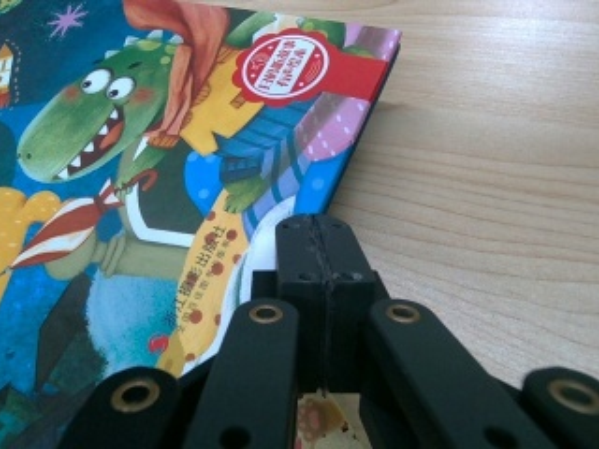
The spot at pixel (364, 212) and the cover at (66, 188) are 9.9 cm apart.
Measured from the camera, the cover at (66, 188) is 12.3 cm away.
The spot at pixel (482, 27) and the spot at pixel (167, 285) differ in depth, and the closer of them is the spot at pixel (167, 285).
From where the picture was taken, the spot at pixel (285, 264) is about 7.8 cm away.
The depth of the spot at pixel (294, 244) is 8.5 cm.
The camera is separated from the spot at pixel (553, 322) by 12.0 cm.
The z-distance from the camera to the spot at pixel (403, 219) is 14.2 cm.
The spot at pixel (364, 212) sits 14.6 cm from the camera.
